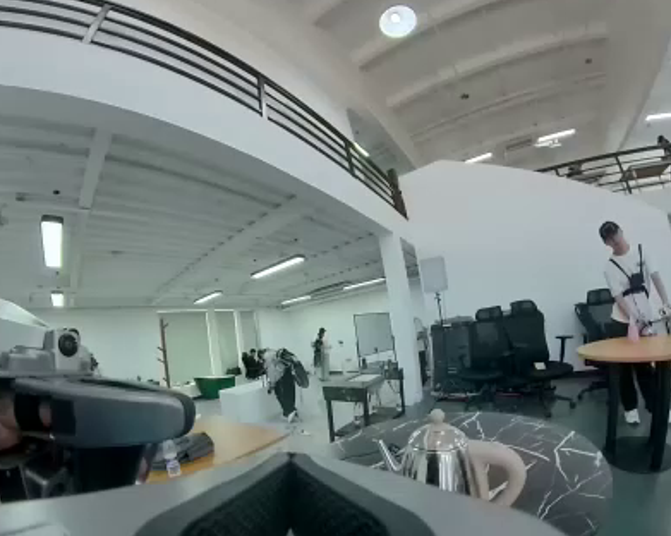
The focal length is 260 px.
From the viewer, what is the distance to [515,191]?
12.070ft

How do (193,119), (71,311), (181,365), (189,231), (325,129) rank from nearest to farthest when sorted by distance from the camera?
(193,119), (189,231), (325,129), (71,311), (181,365)

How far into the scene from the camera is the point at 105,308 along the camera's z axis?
462.9 centimetres

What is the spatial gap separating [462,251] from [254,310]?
5040 mm

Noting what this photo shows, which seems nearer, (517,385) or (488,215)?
(517,385)

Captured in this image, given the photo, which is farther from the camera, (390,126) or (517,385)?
(390,126)

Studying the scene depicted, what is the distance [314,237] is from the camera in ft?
13.582

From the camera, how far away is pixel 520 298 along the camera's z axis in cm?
337.7

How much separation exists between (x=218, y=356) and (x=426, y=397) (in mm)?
5107

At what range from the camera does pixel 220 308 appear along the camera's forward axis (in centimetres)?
627.1

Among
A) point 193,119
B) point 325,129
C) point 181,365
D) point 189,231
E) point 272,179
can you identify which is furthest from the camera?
point 181,365

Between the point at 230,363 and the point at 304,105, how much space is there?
5914 mm

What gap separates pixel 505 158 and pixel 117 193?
30.146ft

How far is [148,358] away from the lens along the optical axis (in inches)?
199.24

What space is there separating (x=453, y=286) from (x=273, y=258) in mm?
3075

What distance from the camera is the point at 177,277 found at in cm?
447.4

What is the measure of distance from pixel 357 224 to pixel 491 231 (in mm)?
2119

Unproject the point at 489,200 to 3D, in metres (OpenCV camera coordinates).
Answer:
(2.363, -1.106, 3.867)

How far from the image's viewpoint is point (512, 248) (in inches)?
140.97

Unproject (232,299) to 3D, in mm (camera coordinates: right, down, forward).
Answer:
(-2637, 754, 6320)

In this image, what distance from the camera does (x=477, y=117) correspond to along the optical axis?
6.399 metres

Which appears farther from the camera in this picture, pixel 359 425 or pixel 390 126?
pixel 390 126

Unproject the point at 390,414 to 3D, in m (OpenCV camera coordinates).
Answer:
(0.679, 1.648, 2.670)
